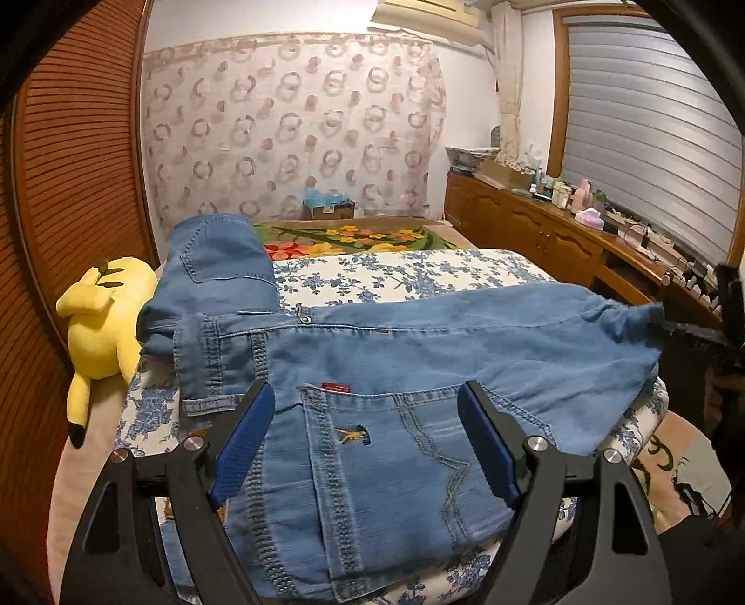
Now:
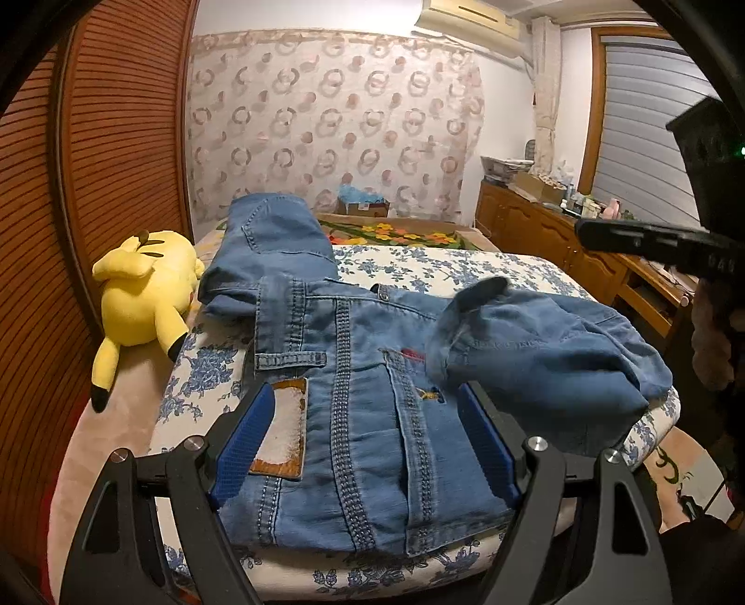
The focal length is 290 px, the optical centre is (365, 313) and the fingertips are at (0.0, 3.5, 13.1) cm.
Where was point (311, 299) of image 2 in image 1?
[224, 338]
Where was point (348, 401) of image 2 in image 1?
[264, 450]
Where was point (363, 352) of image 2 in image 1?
[283, 391]
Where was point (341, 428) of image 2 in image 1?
[254, 479]
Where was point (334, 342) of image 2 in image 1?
[253, 381]
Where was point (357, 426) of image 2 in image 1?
[270, 477]
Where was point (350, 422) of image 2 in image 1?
[264, 473]
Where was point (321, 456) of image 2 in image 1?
[240, 506]
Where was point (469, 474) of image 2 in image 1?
[410, 519]
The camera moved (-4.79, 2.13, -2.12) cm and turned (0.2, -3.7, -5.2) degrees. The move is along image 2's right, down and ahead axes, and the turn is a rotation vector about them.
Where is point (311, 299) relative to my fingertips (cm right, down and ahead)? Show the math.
Match in image 1: (224, 338)
Lens distortion: too large to triangulate
Depth ~ 22.0 cm
Right of the camera = (x - centre x) * depth / focal length = (311 - 365) * 22.0 / 290 = -4.1 cm
Down from the camera = (y - centre y) * depth / focal length = (299 - 313) * 22.0 / 290 = -1.1 cm
From the fingertips = (right, down, depth) - fingertips = (-4.1, -1.1, 22.0) - (0.0, 3.5, 13.1) = (-4.1, -4.6, 8.9) cm
Between the fingers? no
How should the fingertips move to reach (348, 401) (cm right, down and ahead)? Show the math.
Match in image 1: (264, 450)
Lens distortion: too large to triangulate
Depth ~ 17.8 cm
Right of the camera ~ -1.1 cm
Down from the camera ~ 5.6 cm
From the fingertips = (right, down, depth) - fingertips = (-1.1, 5.6, 17.8) - (0.0, 3.5, 13.1) = (-1.1, 2.1, 4.7) cm
Between the fingers? no
